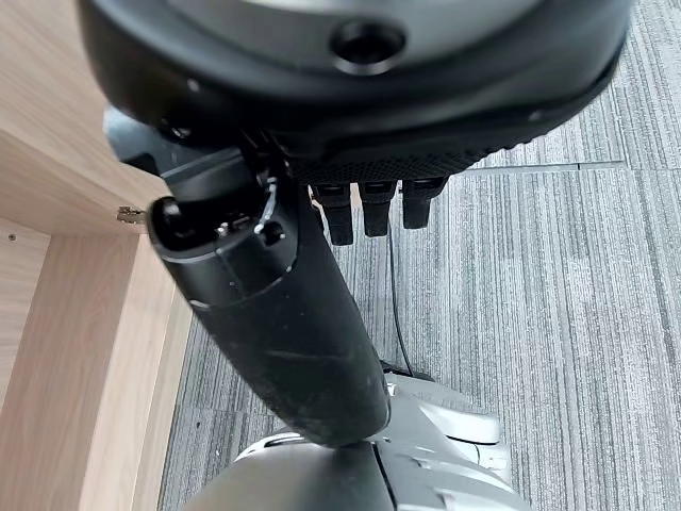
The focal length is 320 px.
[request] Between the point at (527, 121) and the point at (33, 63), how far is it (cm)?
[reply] I'd say 37.8 centimeters.
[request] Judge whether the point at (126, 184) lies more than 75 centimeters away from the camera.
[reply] No.
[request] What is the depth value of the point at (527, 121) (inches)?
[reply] Estimated at 2.0 inches.
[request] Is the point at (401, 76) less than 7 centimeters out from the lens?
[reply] Yes.
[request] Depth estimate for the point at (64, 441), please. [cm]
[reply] About 54.7 centimeters from the camera.
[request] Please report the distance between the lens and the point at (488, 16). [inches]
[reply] Roughly 1.6 inches from the viewpoint.
